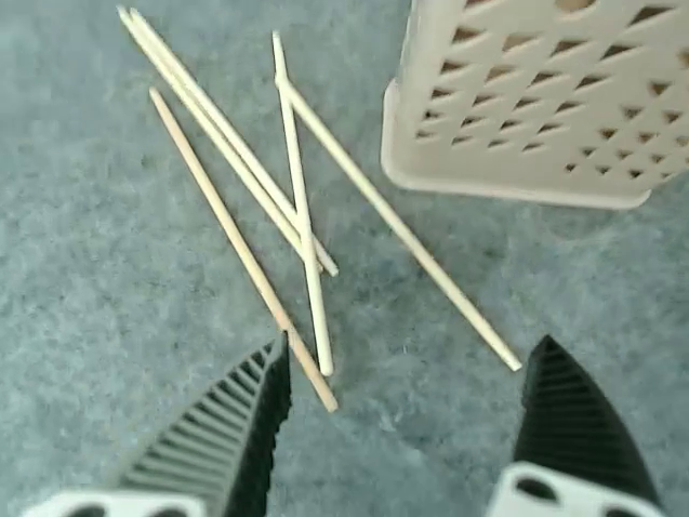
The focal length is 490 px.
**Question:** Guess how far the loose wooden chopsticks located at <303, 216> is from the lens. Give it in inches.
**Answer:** Around 9.6 in.

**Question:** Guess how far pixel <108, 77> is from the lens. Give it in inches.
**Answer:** Around 10.6 in.

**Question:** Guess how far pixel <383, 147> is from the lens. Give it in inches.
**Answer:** Around 10.3 in.

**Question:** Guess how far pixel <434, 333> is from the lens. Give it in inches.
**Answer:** Around 9.2 in.

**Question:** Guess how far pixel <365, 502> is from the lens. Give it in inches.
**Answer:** Around 8.4 in.

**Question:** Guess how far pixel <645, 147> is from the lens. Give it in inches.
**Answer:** Around 8.2 in.

